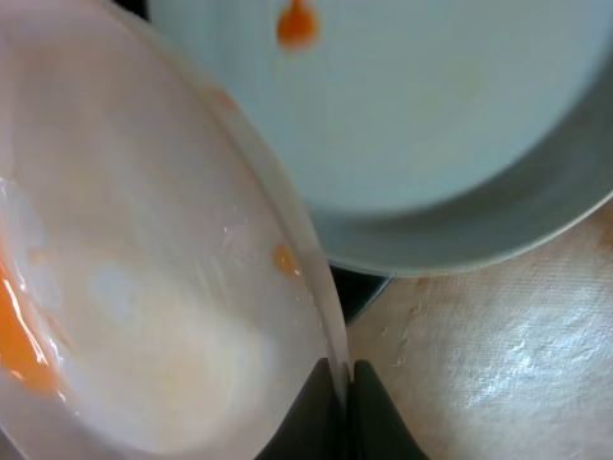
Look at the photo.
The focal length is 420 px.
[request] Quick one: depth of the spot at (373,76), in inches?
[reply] 6.4
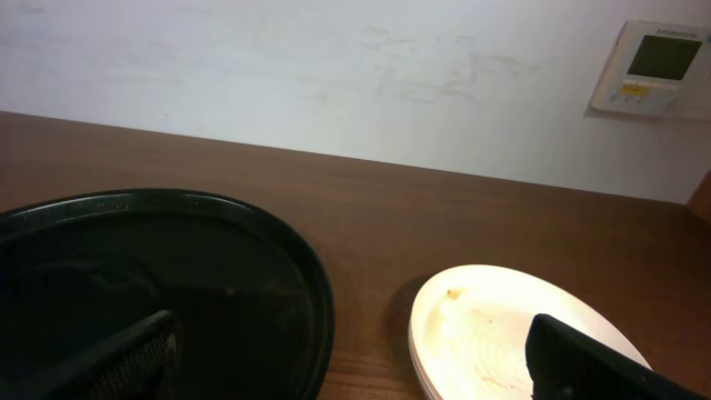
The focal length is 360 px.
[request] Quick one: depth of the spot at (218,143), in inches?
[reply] 24.4
